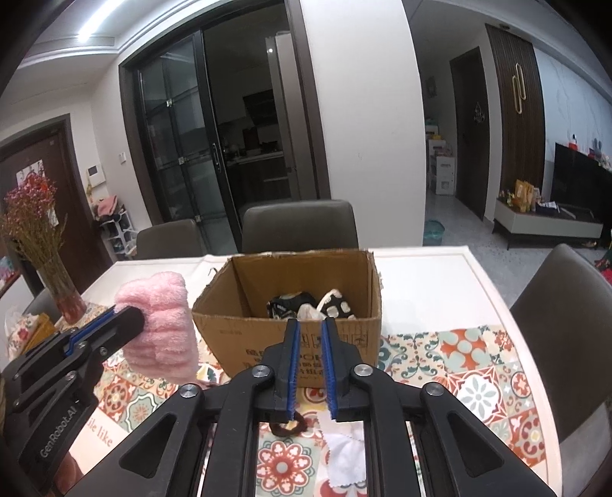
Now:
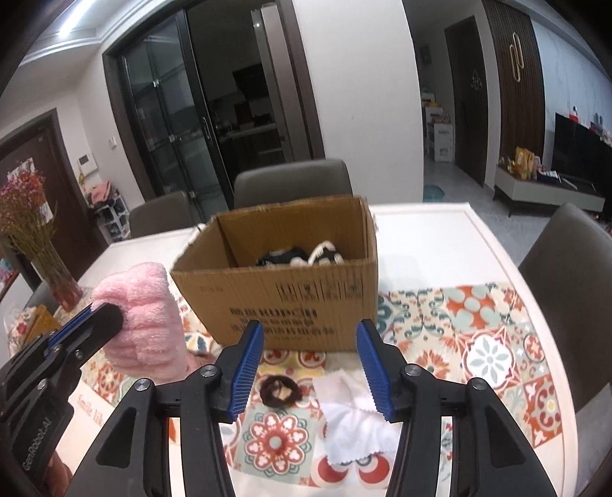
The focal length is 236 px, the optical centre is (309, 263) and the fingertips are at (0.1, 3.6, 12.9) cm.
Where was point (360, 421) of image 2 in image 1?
[359, 450]
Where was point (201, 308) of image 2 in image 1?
[218, 347]
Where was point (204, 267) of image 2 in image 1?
[224, 312]
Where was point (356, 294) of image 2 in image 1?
[361, 344]
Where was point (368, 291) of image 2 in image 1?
[372, 342]
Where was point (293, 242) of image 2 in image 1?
[302, 288]
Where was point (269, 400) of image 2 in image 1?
[277, 430]
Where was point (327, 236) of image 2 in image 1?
[335, 284]
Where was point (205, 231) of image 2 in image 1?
[220, 272]
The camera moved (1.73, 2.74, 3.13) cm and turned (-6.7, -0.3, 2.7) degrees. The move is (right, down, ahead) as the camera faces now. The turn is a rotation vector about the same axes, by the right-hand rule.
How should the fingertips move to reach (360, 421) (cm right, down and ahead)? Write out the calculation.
Same point in image 1: (359, 450)
Lens distortion: too large to triangulate
Estimated depth ~ 22.1 cm
Right of the camera ~ 5.8 cm
Down from the camera ~ 18.1 cm
From the fingertips = (right, down, depth) - fingertips = (5.8, 18.1, 22.1) - (0.1, 3.6, 12.9) = (5.7, 14.5, 9.2) cm
Between the fingers? no
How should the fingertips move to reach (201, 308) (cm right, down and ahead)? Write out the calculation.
Same point in image 1: (218, 347)
Lens distortion: significant, but it mostly cancels in the depth
With the camera's turn undone = (218, 347) rotated by (6.7, 0.3, -2.7) degrees = (226, 321)
Shift in x = 226 - 201 = 25 px
Pixels from centre = 226 - 309 = -83 px
Depth = (focal length * move right - pixels from centre * move ahead) / shift = (236 * 1.73 - (-83) * 3.13) / 25 = (408.28 - (-259.79)) / 25 = 668.07 / 25 = 26.7 cm
Right of the camera ~ -13.4 cm
Down from the camera ~ 5.6 cm
From the fingertips = (right, down, depth) - fingertips = (-13.4, 5.6, 26.7) - (0.1, 3.6, 12.9) = (-13.5, 2.0, 13.8) cm
Between the fingers? no
